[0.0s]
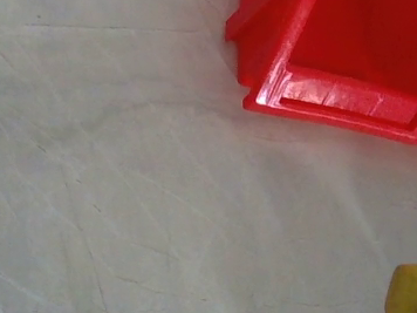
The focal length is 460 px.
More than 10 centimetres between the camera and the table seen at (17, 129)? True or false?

true

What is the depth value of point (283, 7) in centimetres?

Relative to the camera, point (283, 7) sits at a depth of 22.3 centimetres.

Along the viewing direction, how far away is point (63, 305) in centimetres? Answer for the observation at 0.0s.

Point (63, 305) has a depth from the camera of 20.0 centimetres.

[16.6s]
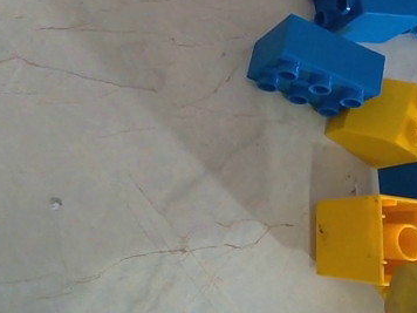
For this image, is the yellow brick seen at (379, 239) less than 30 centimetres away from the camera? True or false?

true

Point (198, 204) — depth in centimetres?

The camera is separated from point (198, 204) by 19.5 centimetres.

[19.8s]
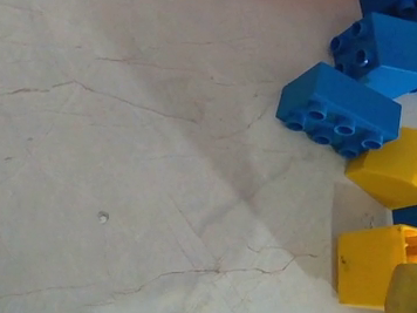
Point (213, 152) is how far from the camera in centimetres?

From where the picture was taken, point (213, 152) is about 21.7 centimetres away.

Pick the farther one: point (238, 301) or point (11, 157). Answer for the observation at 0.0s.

Of point (238, 301) and point (11, 157), the one farther from the camera is point (238, 301).

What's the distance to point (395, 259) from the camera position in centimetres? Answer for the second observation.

The camera sees point (395, 259) at a depth of 18.3 centimetres.

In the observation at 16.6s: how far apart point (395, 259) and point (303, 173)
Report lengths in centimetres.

Straight-line distance, point (395, 259) to point (303, 173): 5.2 centimetres.

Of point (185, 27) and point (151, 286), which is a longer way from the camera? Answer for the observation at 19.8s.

Between point (185, 27) and point (151, 286), the greater distance from the camera belongs to point (185, 27).

